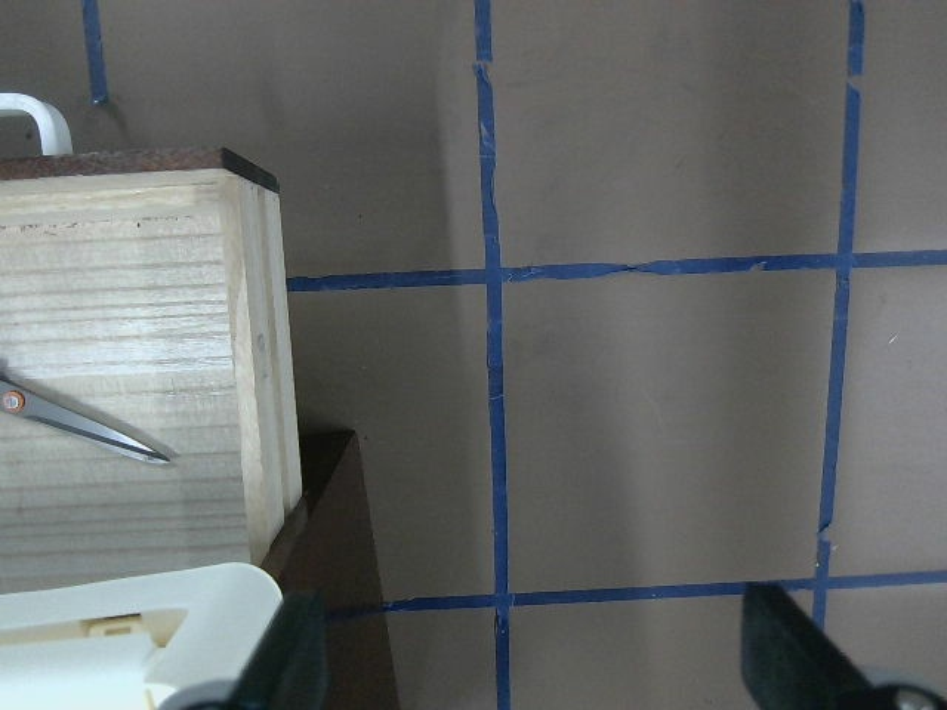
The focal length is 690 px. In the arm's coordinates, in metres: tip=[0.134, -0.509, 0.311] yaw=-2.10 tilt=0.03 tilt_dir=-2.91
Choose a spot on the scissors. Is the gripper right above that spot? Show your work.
Scissors: at (21, 403)
Spot straight below the gripper: (484, 377)
Error right in the picture: about -0.237 m
Error up in the picture: about 0.014 m, ignoring height (the point only appears below the landing spot because of the viewpoint)
Picture right, in the arm's axes = (cos(yaw), sin(yaw)) = (cos(-2.10), sin(-2.10)) = (-0.505, -0.863)
Picture up, in the arm's axes = (-sin(yaw), cos(yaw)) = (0.863, -0.505)
Move = error right * picture right + error up * picture up = -0.237 * (-0.505, -0.863) + 0.014 * (0.863, -0.505) = (0.132, 0.197) m
New position = tip + move = (0.134, -0.509) + (0.132, 0.197) = (0.266, -0.312) m
Length of the move = sqrt(0.132^2 + 0.197^2) = 0.237 m
Lined up (within 0.02 m)? 0.237 >= 0.02, so no
